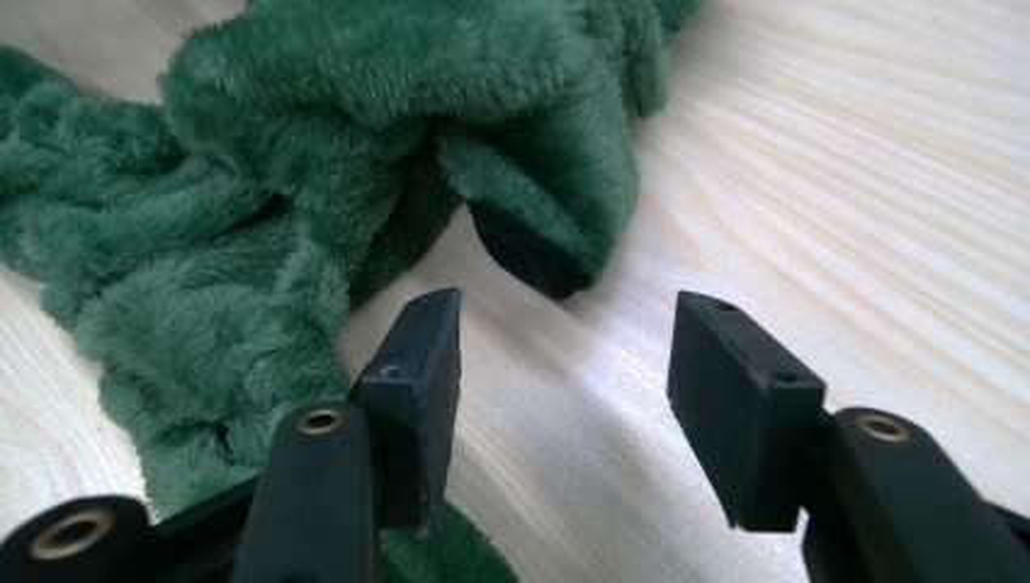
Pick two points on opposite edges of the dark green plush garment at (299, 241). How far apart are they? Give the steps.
Physical size ≈ 14.6 cm
Endpoints: (43, 289), (636, 178)
Size in the image = √((636 − 43)² + (289 − 178)²) = 603 px
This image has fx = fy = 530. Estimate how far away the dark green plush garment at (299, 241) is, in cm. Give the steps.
Distance from the camera = focal length × physical size ÷ size in the image = 530 × 14.6 ÷ 603 = 12.8 cm
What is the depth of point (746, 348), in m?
0.07
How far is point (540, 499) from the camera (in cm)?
12.4
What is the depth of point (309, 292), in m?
0.12
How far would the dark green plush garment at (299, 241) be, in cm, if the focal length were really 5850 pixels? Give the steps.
Distance from the camera = focal length × physical size ÷ size in the image = 5850 × 14.6 ÷ 603 = 141.6 cm
